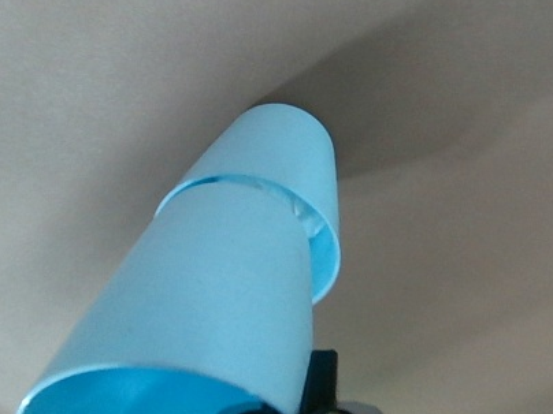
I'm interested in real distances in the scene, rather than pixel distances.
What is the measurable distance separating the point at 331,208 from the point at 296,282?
4.7 centimetres

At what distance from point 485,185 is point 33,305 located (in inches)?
11.91

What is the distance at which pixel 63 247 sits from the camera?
341 mm

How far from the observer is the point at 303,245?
0.181m

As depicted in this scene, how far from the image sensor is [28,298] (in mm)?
375

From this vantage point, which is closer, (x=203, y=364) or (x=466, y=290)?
(x=203, y=364)

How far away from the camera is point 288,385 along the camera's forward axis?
0.133 metres

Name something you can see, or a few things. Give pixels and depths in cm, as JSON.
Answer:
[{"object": "sky-blue cup", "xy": [197, 324], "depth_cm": 12.9}, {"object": "paler cup", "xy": [299, 168], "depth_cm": 20.0}]

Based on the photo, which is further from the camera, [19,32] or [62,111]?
[62,111]

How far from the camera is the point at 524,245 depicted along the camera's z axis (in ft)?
0.941

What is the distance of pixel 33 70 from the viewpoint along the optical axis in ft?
0.881

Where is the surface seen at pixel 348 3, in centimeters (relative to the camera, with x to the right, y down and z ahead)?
(3.1, -8.9, 22.5)

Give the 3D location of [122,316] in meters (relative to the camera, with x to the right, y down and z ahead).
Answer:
(-0.036, 0.026, 0.134)

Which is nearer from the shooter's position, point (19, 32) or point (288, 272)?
point (288, 272)

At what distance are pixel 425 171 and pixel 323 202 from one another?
0.096 m

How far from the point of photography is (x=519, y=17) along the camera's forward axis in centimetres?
21.4

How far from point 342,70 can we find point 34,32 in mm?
144

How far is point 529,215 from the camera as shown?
274 mm
